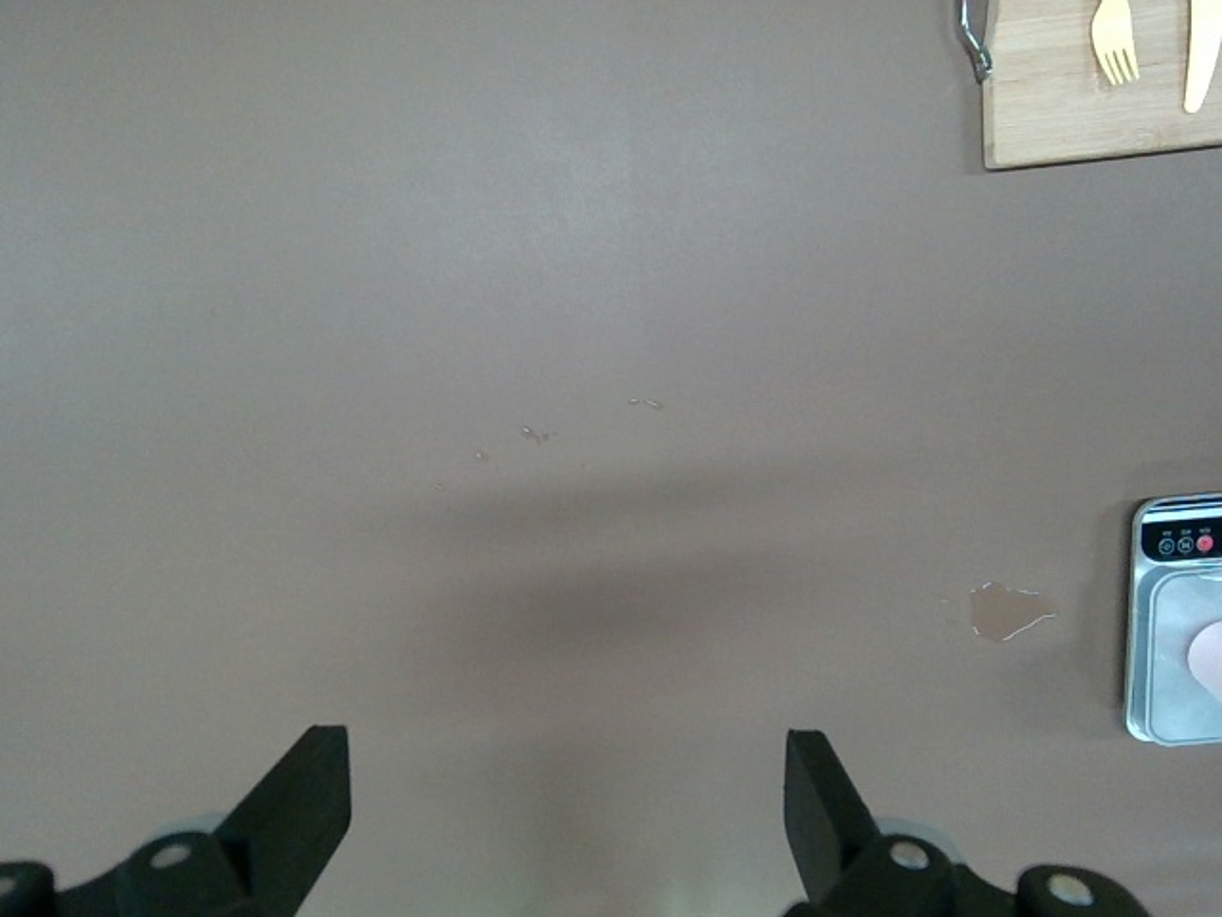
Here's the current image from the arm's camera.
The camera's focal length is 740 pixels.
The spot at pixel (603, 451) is 0.0 cm above the work surface.
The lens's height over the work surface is 55.7 cm.
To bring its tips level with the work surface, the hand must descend 40.8 cm.
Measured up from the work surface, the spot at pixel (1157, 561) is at 2.3 cm.
